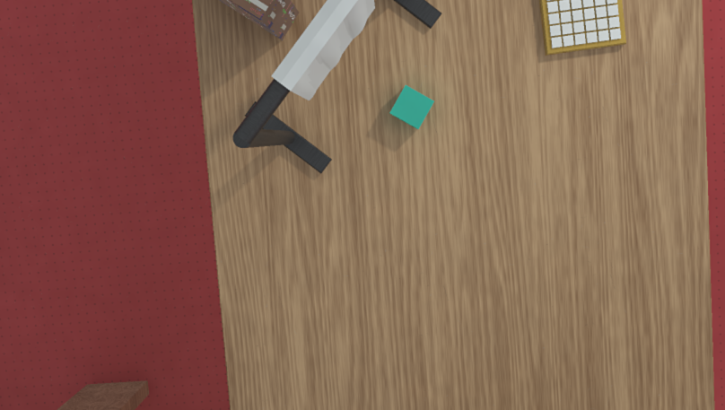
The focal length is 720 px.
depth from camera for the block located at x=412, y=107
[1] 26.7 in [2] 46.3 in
2
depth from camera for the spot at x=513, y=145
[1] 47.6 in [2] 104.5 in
1
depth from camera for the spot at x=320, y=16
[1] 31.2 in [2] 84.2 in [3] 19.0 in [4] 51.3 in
1
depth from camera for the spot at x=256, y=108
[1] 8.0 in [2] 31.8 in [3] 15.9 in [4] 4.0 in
2
